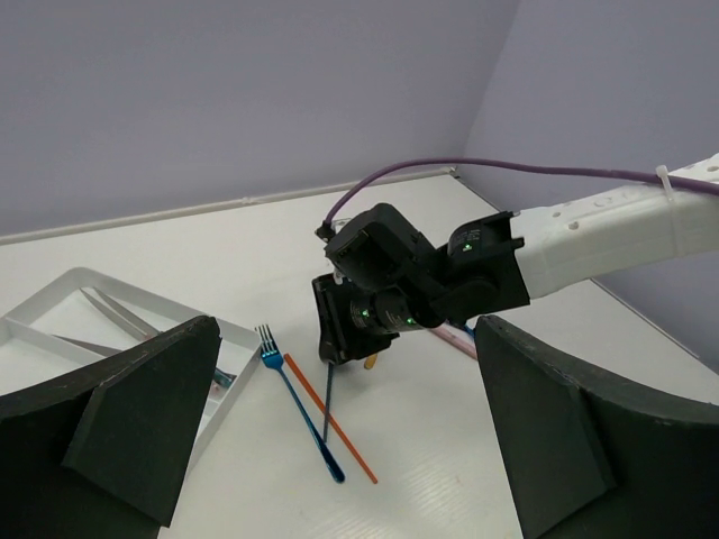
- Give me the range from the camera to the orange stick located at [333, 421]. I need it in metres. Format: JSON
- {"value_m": 0.495}
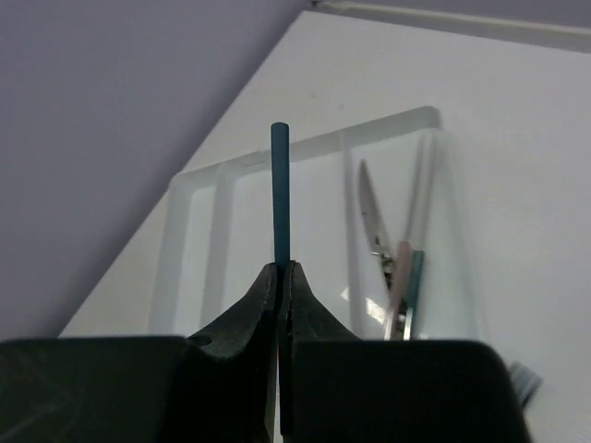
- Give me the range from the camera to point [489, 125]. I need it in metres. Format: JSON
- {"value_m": 0.364}
